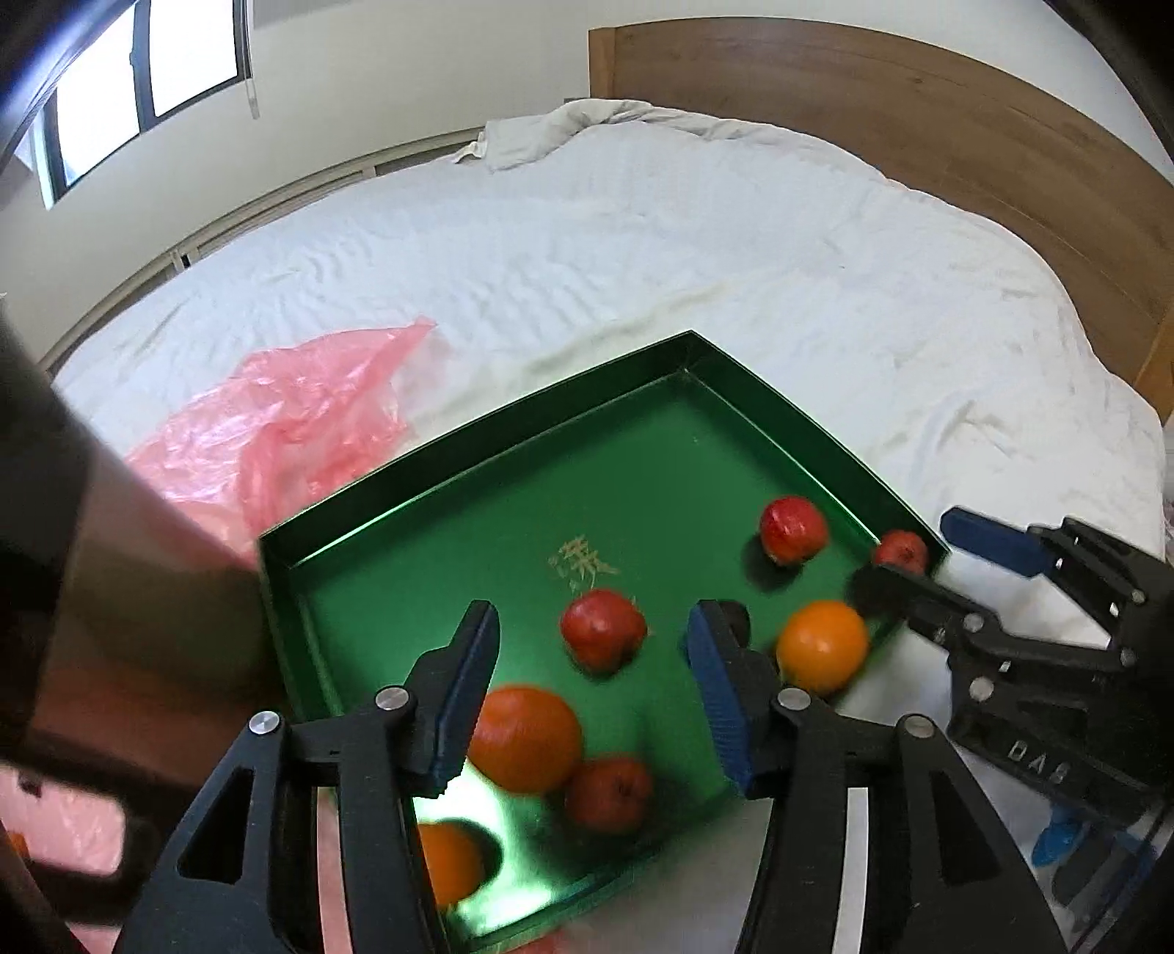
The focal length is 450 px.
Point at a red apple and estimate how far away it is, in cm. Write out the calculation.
Pixel: (602, 629)
Edge pixels: (571, 655), (634, 604)
Size in pixels = √((634 - 571)² + (655 - 604)²) = 81 px
Actual size ≈ 3.3 cm
Depth = focal length × actual size / size in pixels = 450 × 3.3 / 81 = 18.3 cm
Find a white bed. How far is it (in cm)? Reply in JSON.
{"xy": [660, 243], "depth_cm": 44.3}
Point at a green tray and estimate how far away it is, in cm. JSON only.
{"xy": [352, 514], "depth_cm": 22.1}
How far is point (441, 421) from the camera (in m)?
0.268
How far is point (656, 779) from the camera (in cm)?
15.4
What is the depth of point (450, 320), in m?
0.355
